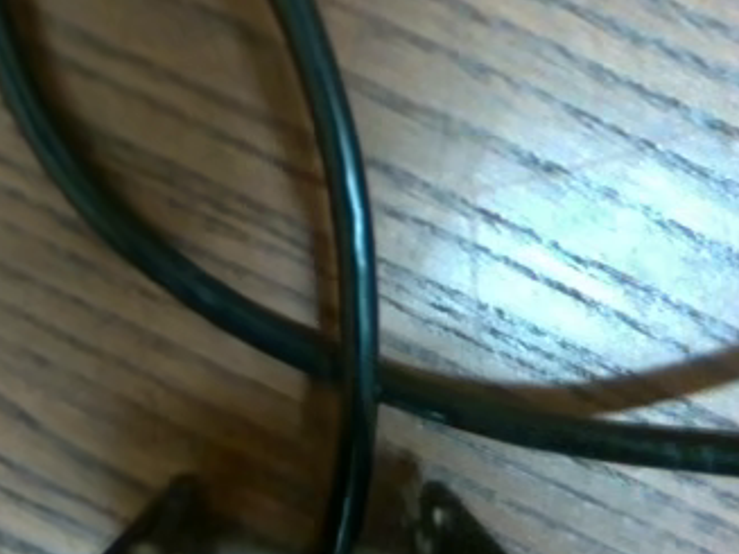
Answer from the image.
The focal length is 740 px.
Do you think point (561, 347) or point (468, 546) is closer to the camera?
Looks like point (468, 546).
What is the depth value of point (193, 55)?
It's 8.9 cm away.
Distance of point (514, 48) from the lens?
Depth: 9.1 cm.
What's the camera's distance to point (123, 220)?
Roughly 9.0 cm from the viewpoint.
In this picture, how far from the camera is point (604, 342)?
9.7 cm.
